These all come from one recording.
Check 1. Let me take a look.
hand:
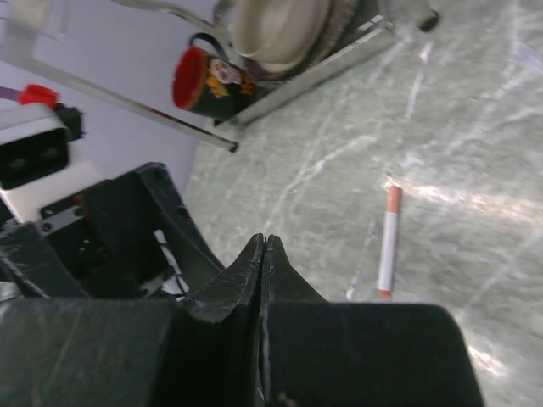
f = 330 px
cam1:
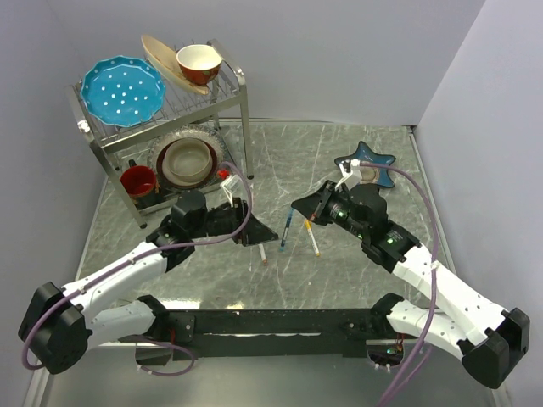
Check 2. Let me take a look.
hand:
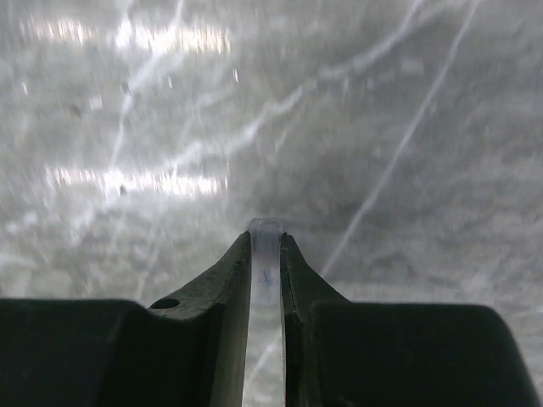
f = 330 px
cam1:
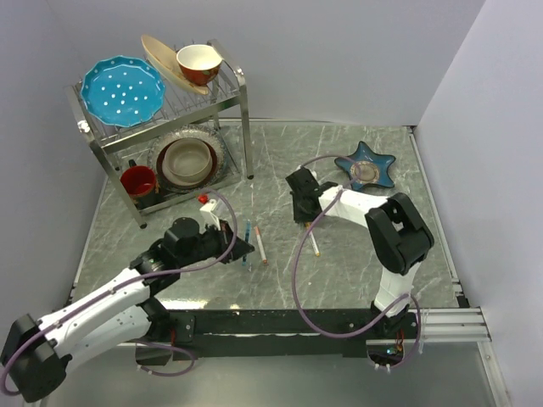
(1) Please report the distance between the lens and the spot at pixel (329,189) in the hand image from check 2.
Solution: 14.2 centimeters
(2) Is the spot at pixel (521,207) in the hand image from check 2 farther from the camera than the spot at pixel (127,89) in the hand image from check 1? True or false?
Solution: False
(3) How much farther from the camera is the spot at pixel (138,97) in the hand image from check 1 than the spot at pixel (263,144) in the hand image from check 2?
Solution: 56.7 centimeters
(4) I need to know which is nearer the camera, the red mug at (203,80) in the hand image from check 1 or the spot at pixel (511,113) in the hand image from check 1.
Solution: The spot at pixel (511,113) in the hand image from check 1
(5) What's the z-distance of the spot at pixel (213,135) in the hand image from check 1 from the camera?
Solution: 61.1 centimeters
